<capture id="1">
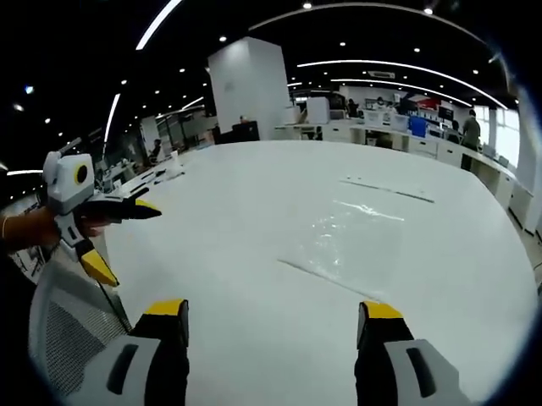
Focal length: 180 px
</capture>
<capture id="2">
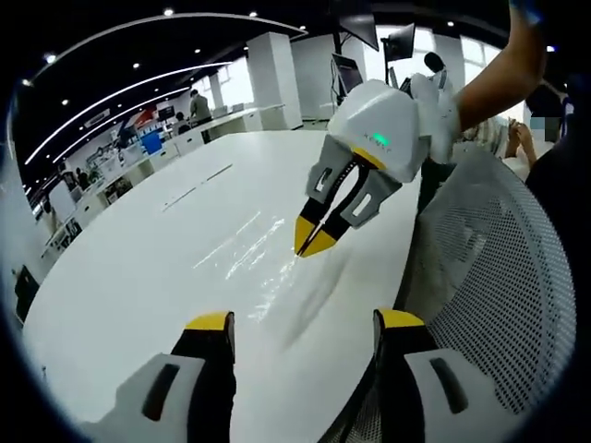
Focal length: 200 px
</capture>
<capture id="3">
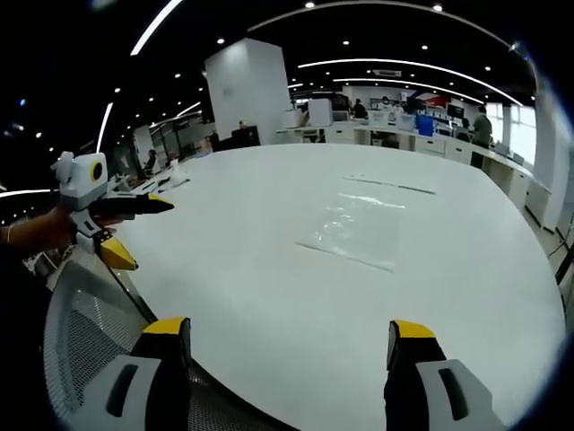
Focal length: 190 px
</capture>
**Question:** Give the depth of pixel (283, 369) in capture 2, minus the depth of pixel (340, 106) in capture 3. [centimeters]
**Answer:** -276.6

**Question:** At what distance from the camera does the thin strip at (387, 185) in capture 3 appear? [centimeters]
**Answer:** 49.9

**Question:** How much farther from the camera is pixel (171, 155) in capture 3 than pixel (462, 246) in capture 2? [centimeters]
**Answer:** 424.3

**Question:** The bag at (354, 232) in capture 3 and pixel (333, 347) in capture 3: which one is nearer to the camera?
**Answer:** pixel (333, 347) in capture 3

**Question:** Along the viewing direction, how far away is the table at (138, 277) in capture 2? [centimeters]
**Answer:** 27.2

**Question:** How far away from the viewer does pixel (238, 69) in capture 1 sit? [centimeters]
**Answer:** 193.4

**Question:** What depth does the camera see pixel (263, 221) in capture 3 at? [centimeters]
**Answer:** 41.1

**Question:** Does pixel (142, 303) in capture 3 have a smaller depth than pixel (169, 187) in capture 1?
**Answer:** yes

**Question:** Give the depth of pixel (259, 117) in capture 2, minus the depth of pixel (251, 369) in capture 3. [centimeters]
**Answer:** 268.7

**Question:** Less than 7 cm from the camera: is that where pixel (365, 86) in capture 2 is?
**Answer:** no

